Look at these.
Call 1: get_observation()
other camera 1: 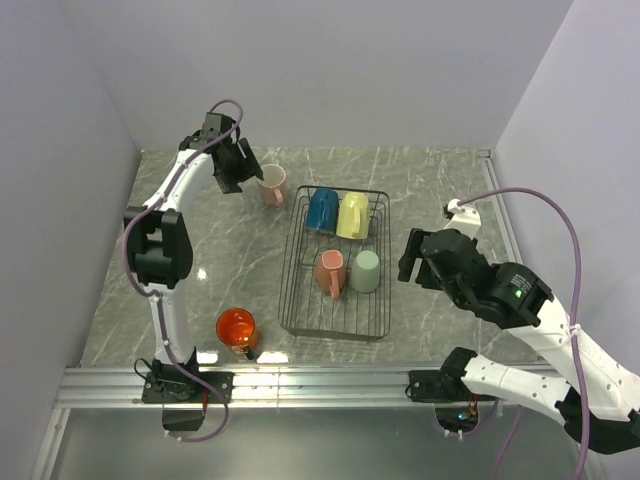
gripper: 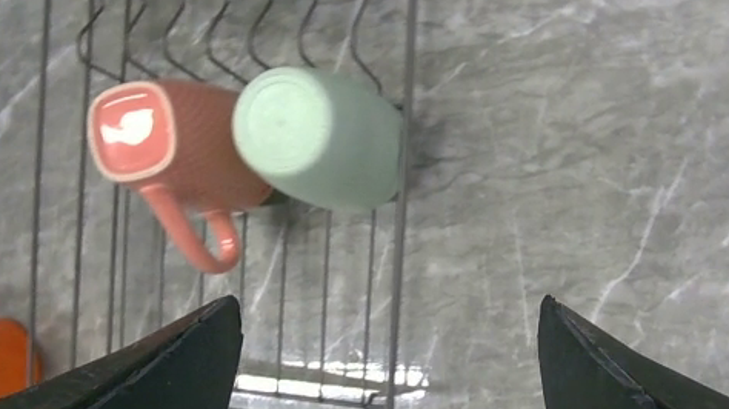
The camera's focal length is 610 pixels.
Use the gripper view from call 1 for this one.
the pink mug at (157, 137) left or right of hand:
left
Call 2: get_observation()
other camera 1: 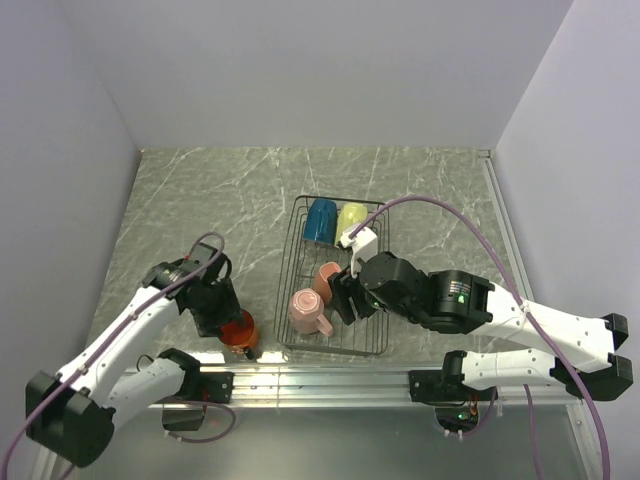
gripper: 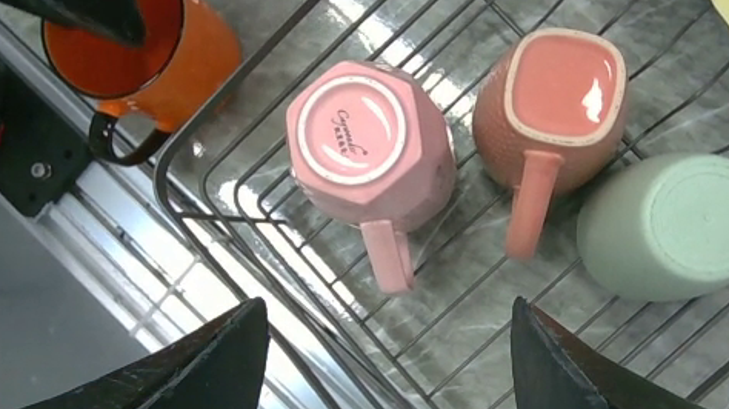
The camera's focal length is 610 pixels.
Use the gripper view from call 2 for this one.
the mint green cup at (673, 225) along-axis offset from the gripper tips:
3.2 inches
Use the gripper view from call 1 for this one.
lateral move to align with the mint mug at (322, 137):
1.4 inches left
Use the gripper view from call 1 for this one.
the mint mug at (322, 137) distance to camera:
11.0 inches
